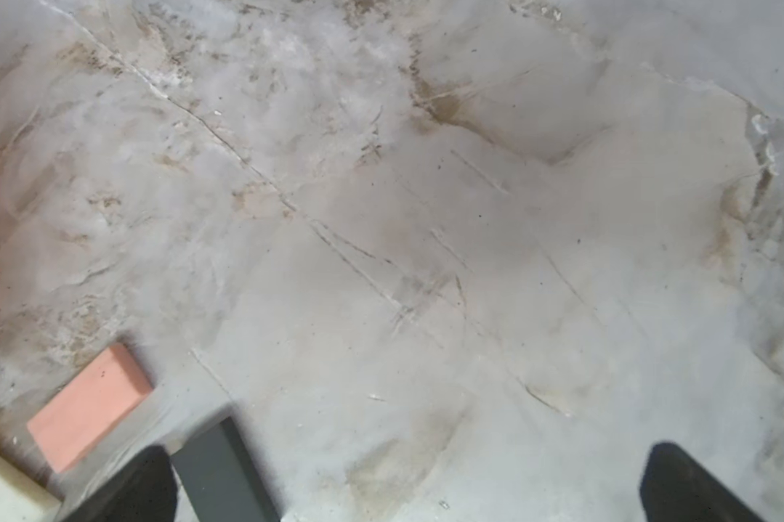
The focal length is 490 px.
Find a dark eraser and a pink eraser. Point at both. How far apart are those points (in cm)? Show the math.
Dark eraser: at (221, 480), depth ≈ 19.1 cm
Pink eraser: at (104, 393), depth ≈ 20.1 cm
Gap in the image plane ≈ 5.9 cm
Depth gap = 20.1 - 19.1 = 1.0 cm
Straight-line distance = √(gap in the image plane² + depth gap²) = √(5.9² + 1.0²) = 6.0 cm
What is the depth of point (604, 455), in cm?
19.1
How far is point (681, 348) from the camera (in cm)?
19.5
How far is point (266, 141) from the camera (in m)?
0.22
